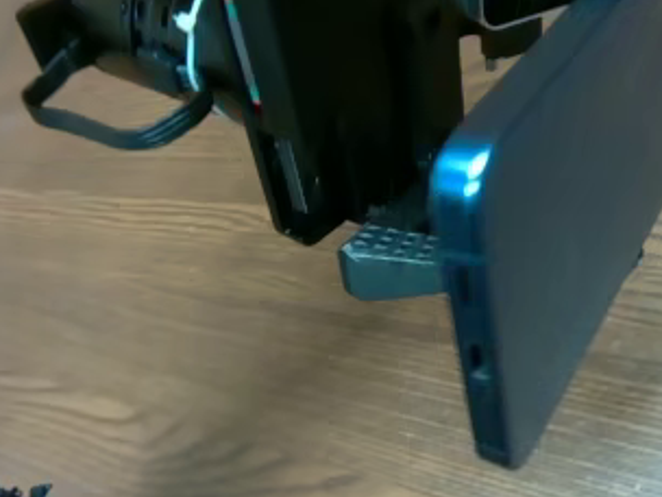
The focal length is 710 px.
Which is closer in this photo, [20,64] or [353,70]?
[353,70]

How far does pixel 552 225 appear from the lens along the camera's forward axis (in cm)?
12.0

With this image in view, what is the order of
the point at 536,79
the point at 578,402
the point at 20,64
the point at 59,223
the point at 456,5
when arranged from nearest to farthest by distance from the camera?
the point at 536,79, the point at 456,5, the point at 578,402, the point at 59,223, the point at 20,64

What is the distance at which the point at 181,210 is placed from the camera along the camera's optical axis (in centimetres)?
57.2

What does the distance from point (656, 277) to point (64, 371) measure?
1.429ft

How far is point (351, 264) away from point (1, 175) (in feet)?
2.137

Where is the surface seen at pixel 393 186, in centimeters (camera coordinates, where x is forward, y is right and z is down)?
(22.5, 2.0, -2.0)

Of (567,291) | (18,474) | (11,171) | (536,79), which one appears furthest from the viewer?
(11,171)

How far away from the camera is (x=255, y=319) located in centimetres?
47.9

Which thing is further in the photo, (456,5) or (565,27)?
(456,5)

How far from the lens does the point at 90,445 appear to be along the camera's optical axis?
50.9 centimetres

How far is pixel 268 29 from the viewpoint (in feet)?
0.564

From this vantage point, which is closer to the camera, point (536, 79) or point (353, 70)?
point (536, 79)

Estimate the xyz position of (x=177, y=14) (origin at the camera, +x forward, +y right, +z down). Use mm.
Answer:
(216, -45, -69)

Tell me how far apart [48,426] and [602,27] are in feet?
1.717

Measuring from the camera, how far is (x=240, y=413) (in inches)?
17.73

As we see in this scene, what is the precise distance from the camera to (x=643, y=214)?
0.167 m

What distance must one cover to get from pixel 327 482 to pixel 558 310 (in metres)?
0.293

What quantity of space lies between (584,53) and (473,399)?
0.204 feet

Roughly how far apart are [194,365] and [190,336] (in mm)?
24

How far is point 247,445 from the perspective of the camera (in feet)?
1.433

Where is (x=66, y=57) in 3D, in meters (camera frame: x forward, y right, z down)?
(0.256, -0.091, -0.066)

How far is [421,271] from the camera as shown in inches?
7.68
